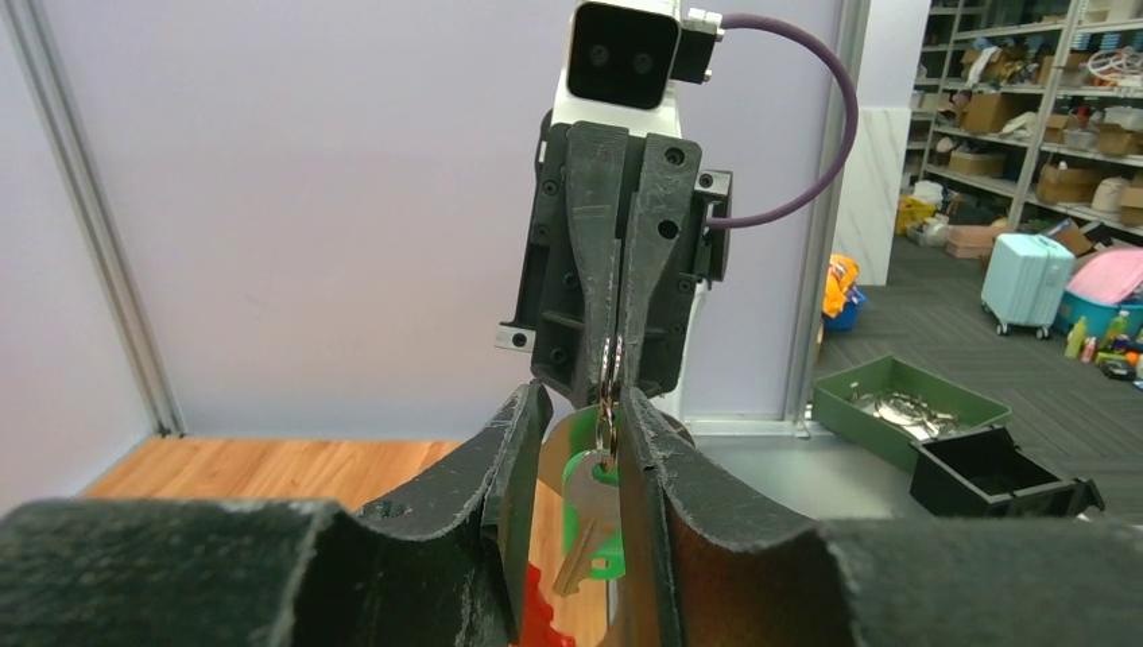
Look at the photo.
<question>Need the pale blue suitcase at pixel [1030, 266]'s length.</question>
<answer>0.51 metres</answer>
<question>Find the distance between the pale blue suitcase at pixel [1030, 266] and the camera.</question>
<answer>3.08 metres</answer>
